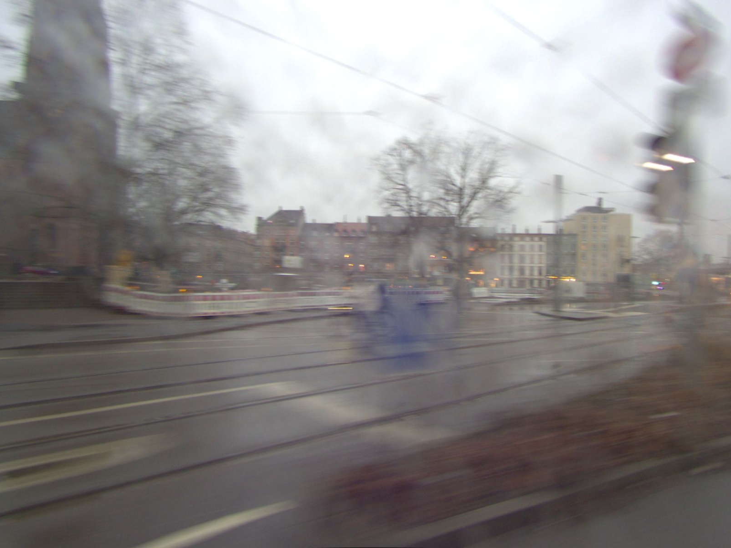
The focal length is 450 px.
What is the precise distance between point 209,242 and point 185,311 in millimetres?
3129

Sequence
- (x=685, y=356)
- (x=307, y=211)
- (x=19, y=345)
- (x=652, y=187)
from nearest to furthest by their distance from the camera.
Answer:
(x=685, y=356) → (x=652, y=187) → (x=19, y=345) → (x=307, y=211)

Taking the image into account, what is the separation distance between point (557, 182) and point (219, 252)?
1795cm

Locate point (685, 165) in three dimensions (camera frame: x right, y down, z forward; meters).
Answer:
(3.88, -1.26, 5.39)

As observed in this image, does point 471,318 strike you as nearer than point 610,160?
Yes

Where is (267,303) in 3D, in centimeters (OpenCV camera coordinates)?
(-511, 149, 2344)

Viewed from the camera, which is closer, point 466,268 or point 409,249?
point 466,268

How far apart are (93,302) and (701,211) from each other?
24.8 m

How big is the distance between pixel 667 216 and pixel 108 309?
22332mm

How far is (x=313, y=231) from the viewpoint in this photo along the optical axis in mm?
25663

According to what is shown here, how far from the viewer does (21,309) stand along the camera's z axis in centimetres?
1868

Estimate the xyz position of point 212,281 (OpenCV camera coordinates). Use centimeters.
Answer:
(-699, 31, 2068)

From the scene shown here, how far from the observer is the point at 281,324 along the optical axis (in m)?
24.2

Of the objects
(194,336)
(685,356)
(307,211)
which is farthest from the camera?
(307,211)

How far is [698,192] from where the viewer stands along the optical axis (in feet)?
17.6

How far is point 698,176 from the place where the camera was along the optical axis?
5.33 meters

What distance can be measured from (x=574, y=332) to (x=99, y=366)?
22.3m

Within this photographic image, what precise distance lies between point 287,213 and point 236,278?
5.73 m

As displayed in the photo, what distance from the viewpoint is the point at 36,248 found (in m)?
77.8

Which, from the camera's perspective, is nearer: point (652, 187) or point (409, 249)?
point (409, 249)

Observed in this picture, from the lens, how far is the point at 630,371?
6.02 metres

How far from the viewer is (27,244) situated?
76953 millimetres

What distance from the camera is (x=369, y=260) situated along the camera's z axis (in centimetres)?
307
